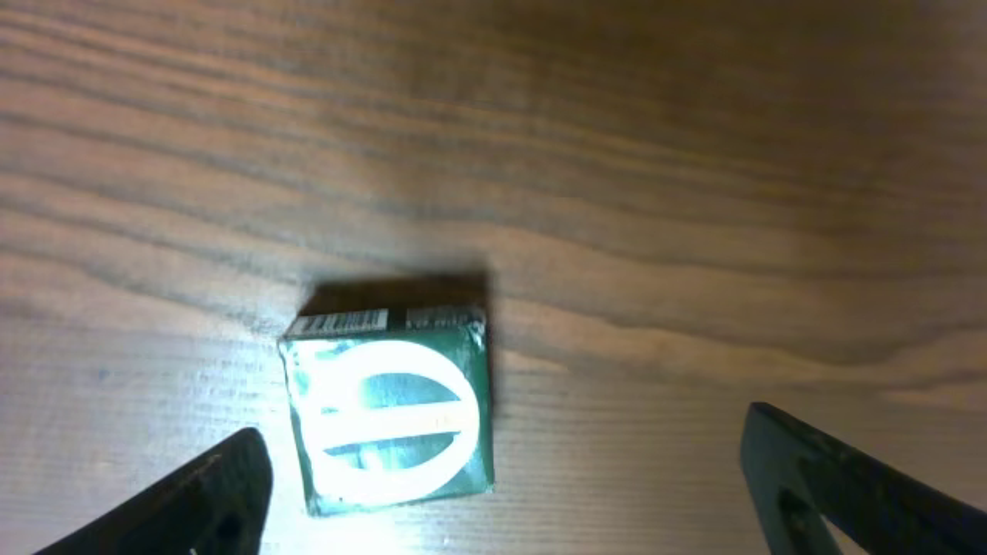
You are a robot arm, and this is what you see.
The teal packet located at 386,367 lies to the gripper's left.
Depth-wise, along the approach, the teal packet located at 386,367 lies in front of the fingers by 5.3 centimeters.
